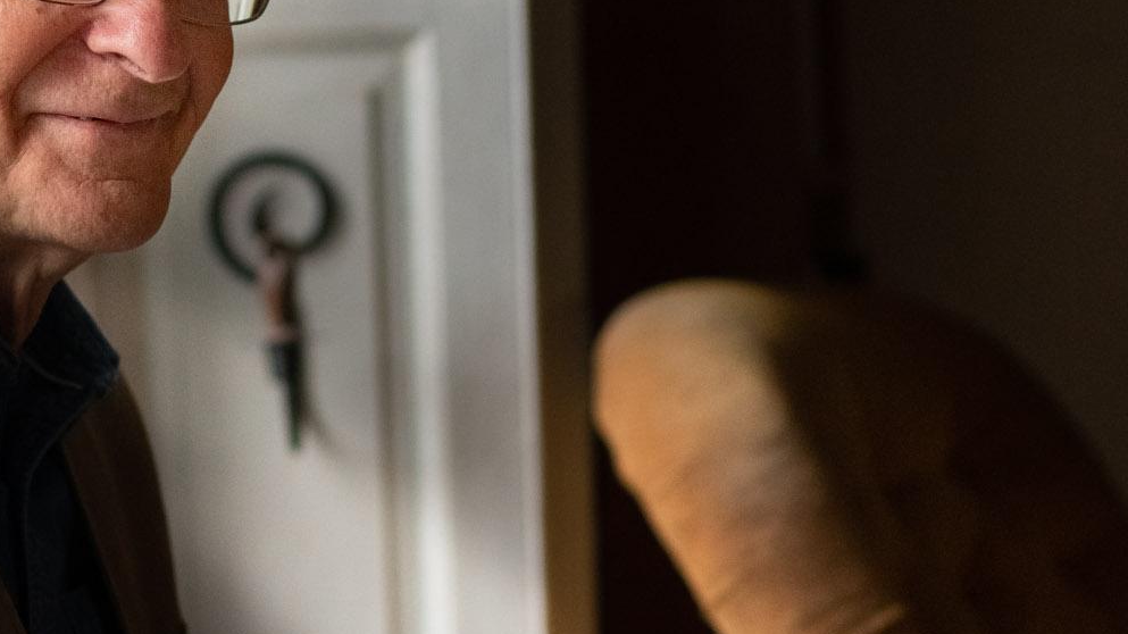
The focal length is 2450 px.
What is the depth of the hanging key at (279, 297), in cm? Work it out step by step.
Edge pixels: (291, 153), (291, 451)
Real span ≈ 23.8 cm
Span in the image = 451 - 153 = 298 px
Distance from the camera = focal length * real span / span in the image = 2450 * 23.8 / 298 = 195.7 cm
